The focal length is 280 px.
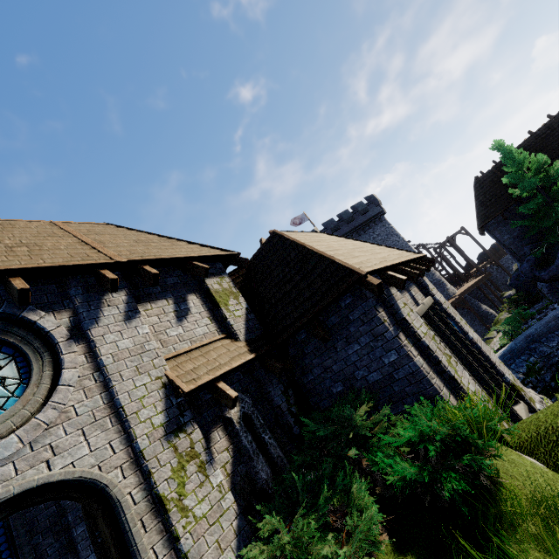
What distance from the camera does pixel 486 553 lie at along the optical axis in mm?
2977

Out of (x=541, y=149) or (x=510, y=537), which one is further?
(x=541, y=149)

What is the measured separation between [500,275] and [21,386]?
165ft

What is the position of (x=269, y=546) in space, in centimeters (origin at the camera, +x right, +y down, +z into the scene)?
(-13, 357, 373)

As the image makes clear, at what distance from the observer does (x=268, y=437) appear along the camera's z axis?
229 inches

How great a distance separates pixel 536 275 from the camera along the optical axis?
17688 mm

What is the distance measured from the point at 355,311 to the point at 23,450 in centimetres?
586

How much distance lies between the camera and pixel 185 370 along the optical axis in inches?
216

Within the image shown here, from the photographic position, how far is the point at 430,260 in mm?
10969

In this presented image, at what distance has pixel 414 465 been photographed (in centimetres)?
388

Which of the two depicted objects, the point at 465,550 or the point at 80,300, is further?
the point at 80,300

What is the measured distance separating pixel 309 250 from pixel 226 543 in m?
5.80

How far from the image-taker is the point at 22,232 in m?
6.37

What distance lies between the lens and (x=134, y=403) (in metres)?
4.63

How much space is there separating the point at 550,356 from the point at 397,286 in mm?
10847

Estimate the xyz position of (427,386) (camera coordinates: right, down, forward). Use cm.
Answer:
(294, 212, 554)

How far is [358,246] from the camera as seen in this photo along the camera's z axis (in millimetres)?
9531

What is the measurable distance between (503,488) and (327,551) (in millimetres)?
2411

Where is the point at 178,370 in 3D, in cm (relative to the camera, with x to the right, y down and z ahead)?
(-196, 177, 542)

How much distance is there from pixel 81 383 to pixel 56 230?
4640 millimetres

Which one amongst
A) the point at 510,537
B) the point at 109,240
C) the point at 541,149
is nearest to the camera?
the point at 510,537

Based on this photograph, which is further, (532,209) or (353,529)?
(532,209)

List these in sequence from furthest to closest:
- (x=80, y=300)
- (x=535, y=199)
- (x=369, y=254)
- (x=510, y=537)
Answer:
1. (x=535, y=199)
2. (x=369, y=254)
3. (x=80, y=300)
4. (x=510, y=537)
